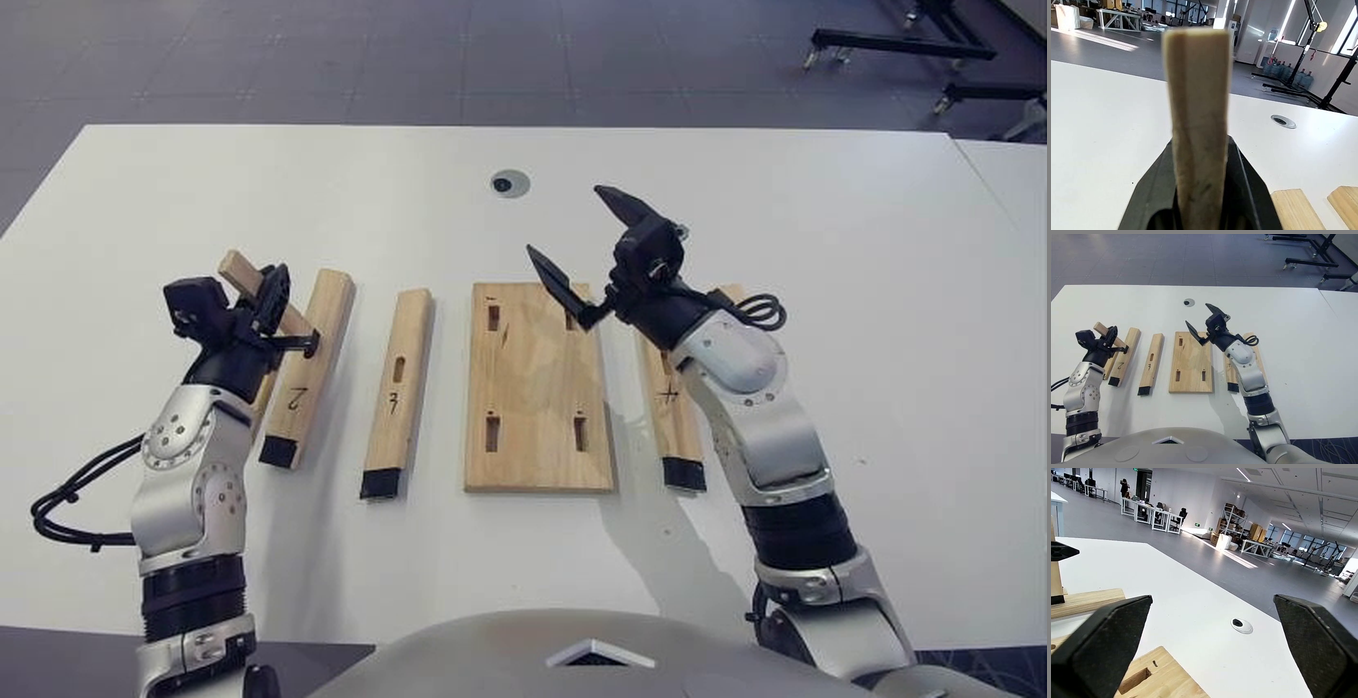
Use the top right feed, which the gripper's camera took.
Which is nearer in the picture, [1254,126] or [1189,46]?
[1189,46]

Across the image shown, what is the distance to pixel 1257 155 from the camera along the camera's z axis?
0.245 m

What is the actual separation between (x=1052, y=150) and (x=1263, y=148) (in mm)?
281

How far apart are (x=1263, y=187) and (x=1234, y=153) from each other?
0.016 meters

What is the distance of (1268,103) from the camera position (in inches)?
17.87

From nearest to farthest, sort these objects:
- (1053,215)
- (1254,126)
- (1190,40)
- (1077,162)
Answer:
(1190,40) < (1053,215) < (1077,162) < (1254,126)

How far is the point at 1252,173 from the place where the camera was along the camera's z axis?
0.063 metres

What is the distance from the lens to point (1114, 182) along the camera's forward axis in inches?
6.35

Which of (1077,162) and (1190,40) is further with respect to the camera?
(1077,162)

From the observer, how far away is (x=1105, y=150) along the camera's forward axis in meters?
0.193

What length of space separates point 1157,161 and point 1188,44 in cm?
4.7

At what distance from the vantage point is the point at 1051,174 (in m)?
0.154

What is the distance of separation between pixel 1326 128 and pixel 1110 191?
446 millimetres

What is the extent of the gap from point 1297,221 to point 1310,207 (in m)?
0.027

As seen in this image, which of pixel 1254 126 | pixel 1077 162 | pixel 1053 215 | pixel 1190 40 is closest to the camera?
pixel 1190 40

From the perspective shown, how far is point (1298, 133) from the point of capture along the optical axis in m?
0.333

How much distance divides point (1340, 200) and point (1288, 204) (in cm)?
8.2

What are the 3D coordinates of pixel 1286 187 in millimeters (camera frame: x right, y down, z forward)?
(103, 92, 200)

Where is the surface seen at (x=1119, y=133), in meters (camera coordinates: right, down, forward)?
(-0.116, 0.026, 0.222)

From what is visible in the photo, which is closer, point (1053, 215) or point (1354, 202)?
point (1053, 215)

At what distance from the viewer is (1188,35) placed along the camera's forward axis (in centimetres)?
4.7

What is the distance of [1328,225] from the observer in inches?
6.64

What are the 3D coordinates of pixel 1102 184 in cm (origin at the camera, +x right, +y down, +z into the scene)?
(-10.0, 6.8, 15.7)
